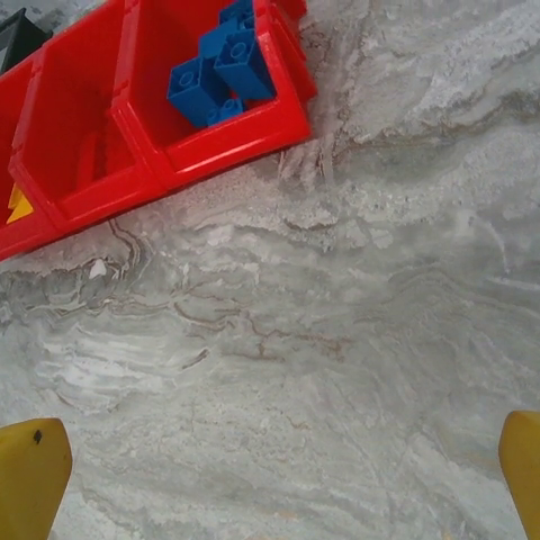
How far do I need to slide sideways to line up with the blue brick located at (x=240, y=64)? No need to be exact. left 29 mm
How far does the TCP still need to travel forward to reach the level of the blue brick located at (x=240, y=64)? No need to be exact. ~279 mm
Which way in the onboard image, up or down, gets the tool pointing at the blue brick located at (x=240, y=64)? up
